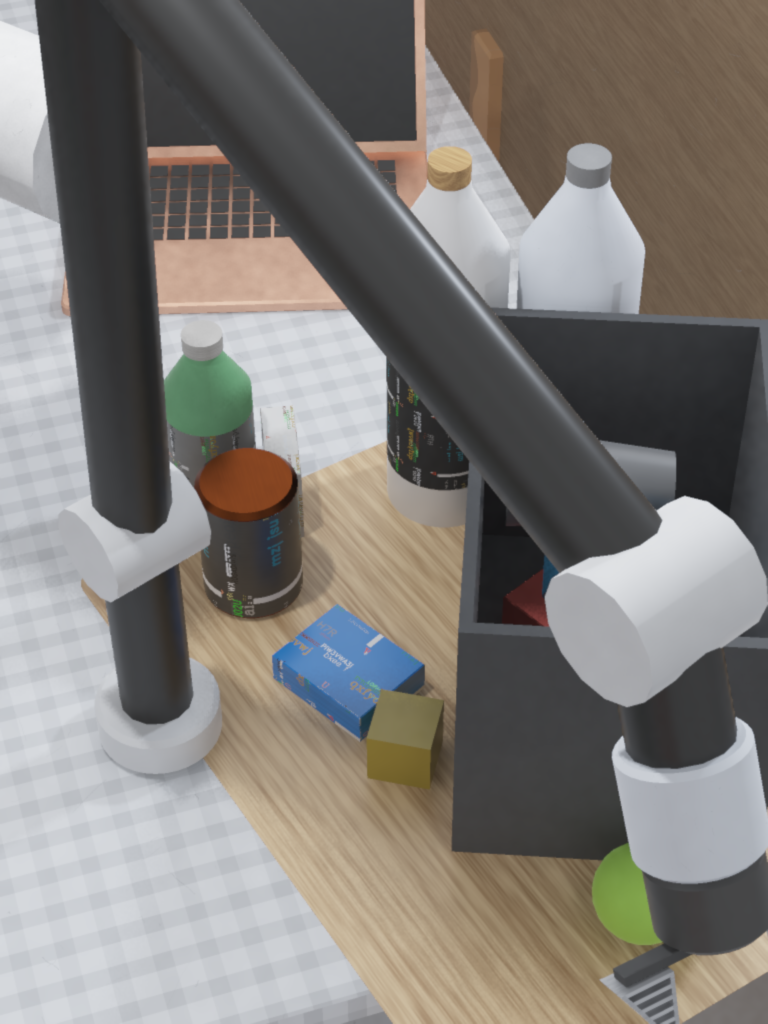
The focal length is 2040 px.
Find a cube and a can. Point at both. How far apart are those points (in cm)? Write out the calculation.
Cube: at (405, 739), depth: about 136.6 cm
Can: at (251, 532), depth: about 143.3 cm
Offset in the image plane: about 17.5 cm
Depth offset = 143.3 - 136.6 = 6.7 cm
Distance = sqrt(offset in the image plane^2 + depth offset^2) = sqrt(17.5^2 + 6.7^2) = 18.7 cm
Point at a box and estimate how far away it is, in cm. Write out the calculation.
Pixel: (345, 669)
Edge pixels: (319, 710), (377, 632)
Size in pixels = sqrt((377 - 319)^2 + (710 - 632)^2) = 97 px
Real size: about 7.1 cm
Distance from the camera = focal length * real size / size in pixels = 2040 * 7.1 / 97 = 149.3 cm
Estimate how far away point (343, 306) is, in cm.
174.8
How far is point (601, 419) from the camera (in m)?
1.464
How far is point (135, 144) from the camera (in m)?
1.049
